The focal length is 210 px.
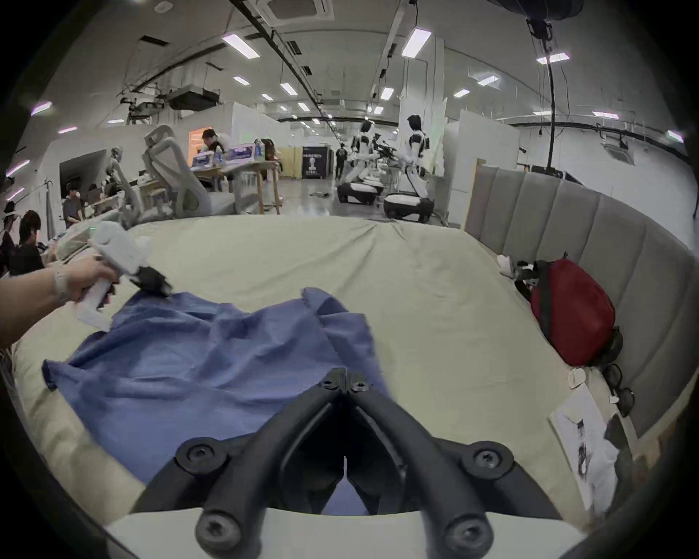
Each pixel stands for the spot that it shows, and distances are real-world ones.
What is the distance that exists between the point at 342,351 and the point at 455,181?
304.6 centimetres

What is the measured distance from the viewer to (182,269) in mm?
443

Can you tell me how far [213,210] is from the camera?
3.409 ft

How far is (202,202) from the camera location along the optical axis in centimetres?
97.5

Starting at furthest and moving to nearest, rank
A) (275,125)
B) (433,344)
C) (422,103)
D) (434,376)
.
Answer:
1. (275,125)
2. (422,103)
3. (433,344)
4. (434,376)

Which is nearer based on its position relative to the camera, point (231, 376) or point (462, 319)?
point (231, 376)

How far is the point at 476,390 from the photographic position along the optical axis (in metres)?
0.233

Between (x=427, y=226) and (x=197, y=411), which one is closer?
(x=197, y=411)

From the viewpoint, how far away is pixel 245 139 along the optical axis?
526.7 centimetres

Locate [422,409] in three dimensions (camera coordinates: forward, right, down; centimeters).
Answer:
(21.5, 9.0, 16.1)

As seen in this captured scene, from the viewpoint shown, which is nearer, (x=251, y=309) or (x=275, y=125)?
(x=251, y=309)

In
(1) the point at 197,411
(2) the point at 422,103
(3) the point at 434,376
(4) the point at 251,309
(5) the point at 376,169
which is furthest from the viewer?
(2) the point at 422,103

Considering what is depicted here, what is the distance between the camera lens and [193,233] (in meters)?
0.687

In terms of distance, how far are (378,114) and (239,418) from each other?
8.011 meters

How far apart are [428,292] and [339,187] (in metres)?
3.425

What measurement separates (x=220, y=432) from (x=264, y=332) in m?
0.150

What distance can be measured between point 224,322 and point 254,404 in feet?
0.456

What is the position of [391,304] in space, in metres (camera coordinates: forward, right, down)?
(0.395, 0.082, 0.047)

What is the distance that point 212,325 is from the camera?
0.898 feet

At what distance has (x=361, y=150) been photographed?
3053mm

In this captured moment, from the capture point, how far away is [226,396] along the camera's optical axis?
197 mm

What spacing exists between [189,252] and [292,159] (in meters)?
7.303

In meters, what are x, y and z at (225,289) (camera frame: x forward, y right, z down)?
(0.388, -0.263, 0.021)
